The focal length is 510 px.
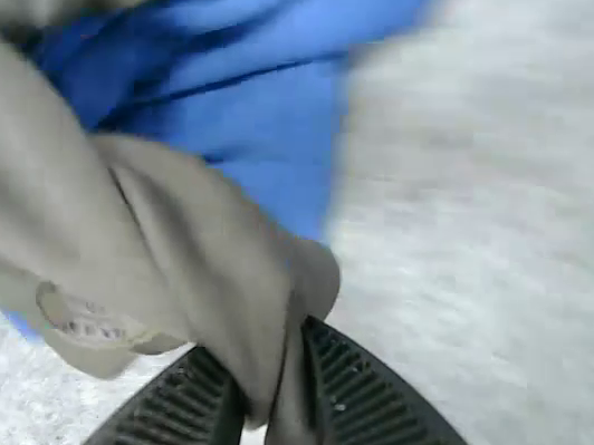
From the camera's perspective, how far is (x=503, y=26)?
207 mm

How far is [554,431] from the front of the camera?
239mm

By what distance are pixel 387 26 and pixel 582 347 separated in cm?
16.7

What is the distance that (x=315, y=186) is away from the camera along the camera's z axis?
22.1 cm

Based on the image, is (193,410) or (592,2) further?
(592,2)

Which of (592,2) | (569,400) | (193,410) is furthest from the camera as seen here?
(569,400)

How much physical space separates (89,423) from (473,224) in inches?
8.16

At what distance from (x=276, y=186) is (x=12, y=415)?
176mm

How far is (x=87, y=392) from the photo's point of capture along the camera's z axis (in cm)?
24.8

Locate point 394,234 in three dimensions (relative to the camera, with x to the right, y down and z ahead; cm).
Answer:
(4.3, 0.5, 22.6)

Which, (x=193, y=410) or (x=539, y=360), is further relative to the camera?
(x=539, y=360)

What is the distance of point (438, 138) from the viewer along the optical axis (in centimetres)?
21.7

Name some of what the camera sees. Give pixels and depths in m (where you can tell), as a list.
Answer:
- blue shirt (256, 118): 0.209 m
- grey shirt (123, 251)

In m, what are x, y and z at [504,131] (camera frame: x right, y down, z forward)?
(0.087, -0.039, 0.215)

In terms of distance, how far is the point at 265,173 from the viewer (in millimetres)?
217

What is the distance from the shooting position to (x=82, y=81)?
0.196 m

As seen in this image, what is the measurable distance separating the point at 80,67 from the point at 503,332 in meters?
0.210

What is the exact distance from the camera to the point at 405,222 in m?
0.224
